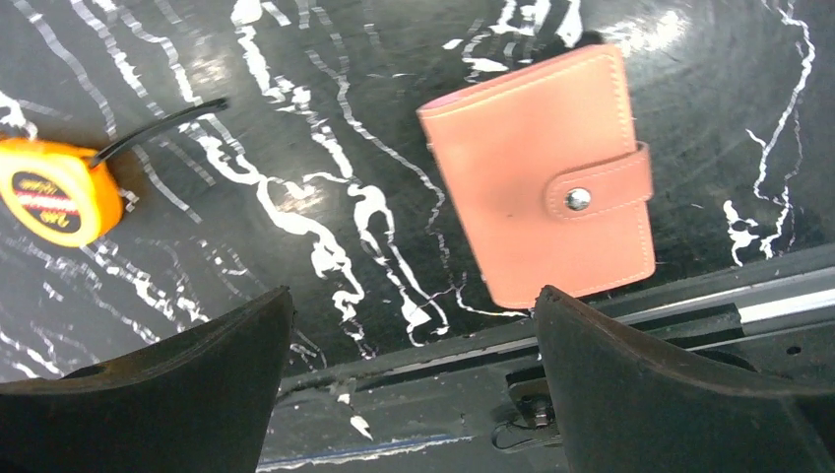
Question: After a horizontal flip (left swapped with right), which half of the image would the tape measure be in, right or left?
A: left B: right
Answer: B

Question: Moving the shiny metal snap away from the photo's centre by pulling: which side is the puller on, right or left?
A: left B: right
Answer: B

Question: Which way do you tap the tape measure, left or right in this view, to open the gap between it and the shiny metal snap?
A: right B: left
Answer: B

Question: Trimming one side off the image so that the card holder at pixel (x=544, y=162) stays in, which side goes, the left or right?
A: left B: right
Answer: A

